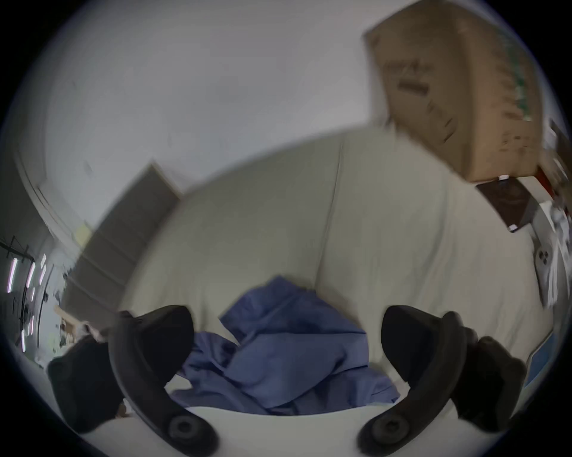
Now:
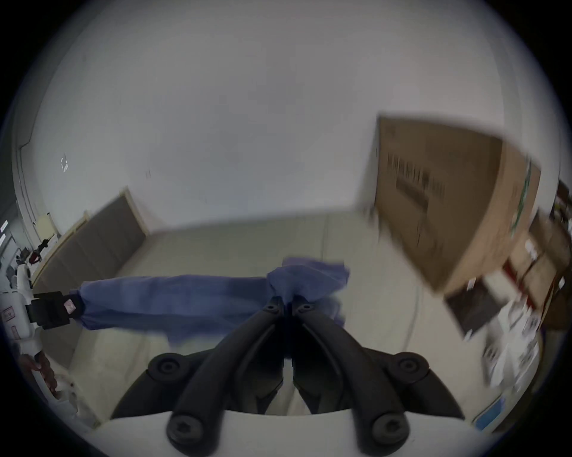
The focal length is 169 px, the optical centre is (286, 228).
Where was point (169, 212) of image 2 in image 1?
[196, 170]
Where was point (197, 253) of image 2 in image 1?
[223, 190]
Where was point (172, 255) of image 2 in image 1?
[202, 200]
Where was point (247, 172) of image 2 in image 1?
[256, 110]
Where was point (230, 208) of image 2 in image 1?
[250, 148]
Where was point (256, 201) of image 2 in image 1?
[272, 134]
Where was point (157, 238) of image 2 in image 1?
[189, 196]
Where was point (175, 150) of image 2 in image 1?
[188, 112]
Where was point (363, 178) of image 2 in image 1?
[370, 93]
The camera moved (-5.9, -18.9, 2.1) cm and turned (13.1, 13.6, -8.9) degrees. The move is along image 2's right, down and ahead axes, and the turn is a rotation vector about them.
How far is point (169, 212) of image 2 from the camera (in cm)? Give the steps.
In image 1: (196, 170)
Lens distortion: too large to triangulate
Depth ≈ 89.6 cm
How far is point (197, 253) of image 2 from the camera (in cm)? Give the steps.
In image 1: (223, 190)
Lens distortion: too large to triangulate
Depth ≈ 68.4 cm
